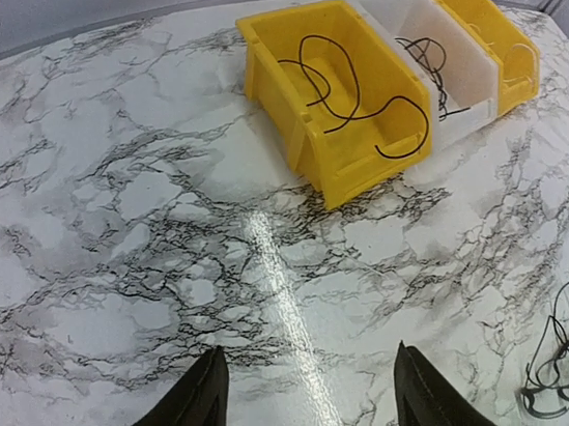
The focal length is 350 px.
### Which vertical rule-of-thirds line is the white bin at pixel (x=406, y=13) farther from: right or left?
left

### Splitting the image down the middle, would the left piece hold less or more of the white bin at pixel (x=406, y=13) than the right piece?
less

